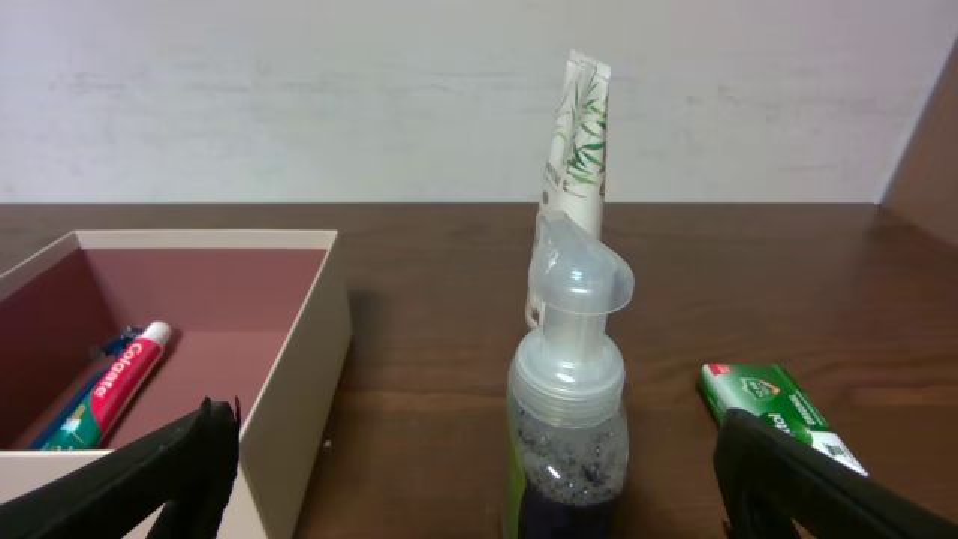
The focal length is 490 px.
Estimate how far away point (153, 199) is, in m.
0.610
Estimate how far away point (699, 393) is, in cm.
33.8
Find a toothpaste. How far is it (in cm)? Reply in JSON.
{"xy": [95, 416], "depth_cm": 29.1}
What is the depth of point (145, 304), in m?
0.366
